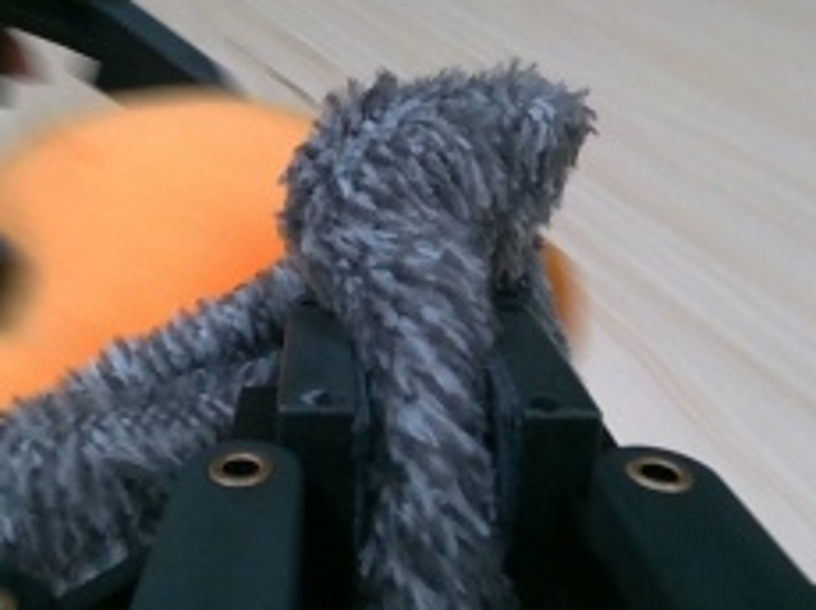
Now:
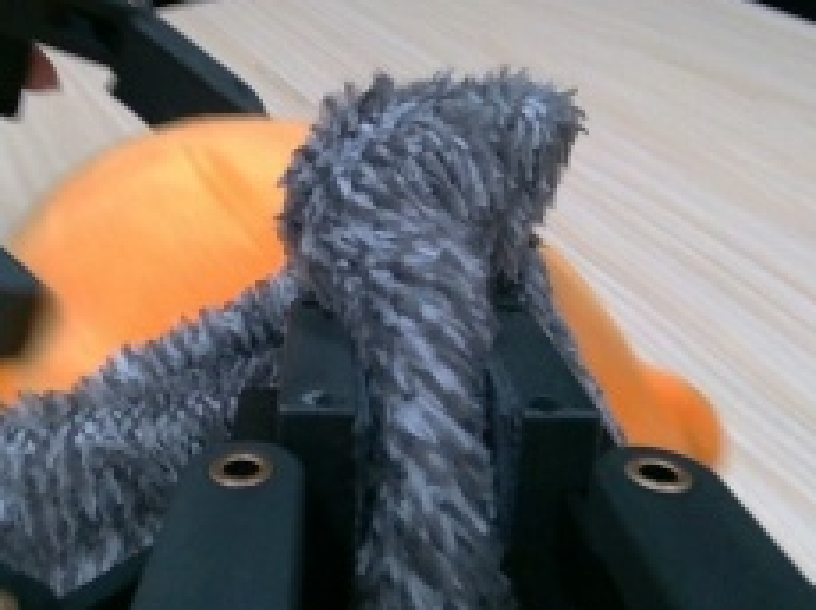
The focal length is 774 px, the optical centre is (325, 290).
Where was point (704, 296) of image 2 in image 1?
[766, 243]
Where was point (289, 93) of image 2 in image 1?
[311, 58]
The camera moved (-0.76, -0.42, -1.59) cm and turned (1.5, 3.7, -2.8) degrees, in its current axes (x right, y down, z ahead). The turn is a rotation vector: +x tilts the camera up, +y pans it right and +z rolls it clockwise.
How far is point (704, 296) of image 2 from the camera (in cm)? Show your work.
Same point in image 1: (766, 243)
Lens distortion: small
With the camera's turn undone = (766, 243) rotated by (-1.5, -3.7, 2.8) degrees = (703, 284)
Parallax in y = 284 − 296 = -12 px
Pixels from centre = 284 − 290 = -6 px
Depth = (focal length × move down − pixels from centre × move ahead) / parallax = (774 × (-0.42) − (-6) × (-1.59)) / (-12) = (-325.08 − 9.54) / (-12) = -334.62 / (-12) = 27.9 cm
